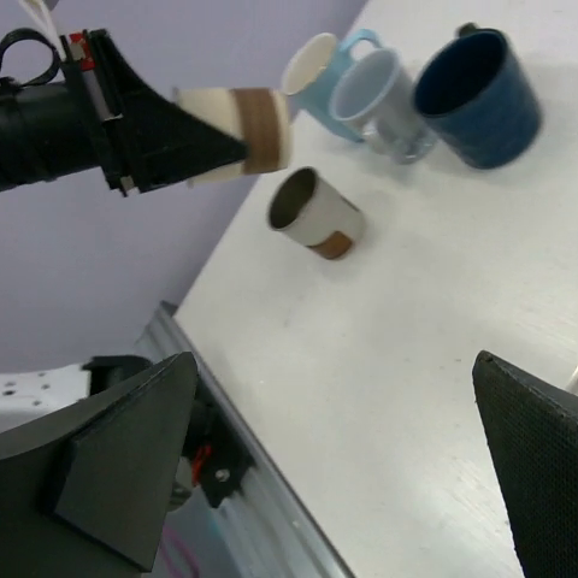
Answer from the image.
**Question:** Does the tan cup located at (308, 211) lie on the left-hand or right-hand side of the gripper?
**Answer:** Confirmed: left.

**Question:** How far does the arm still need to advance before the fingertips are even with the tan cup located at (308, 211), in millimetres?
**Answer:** Looks like 285 mm.

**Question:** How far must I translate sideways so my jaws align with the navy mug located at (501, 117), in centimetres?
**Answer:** Estimate: 13.6 cm right.

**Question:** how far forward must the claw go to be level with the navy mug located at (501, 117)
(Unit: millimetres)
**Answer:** It's 277 mm.

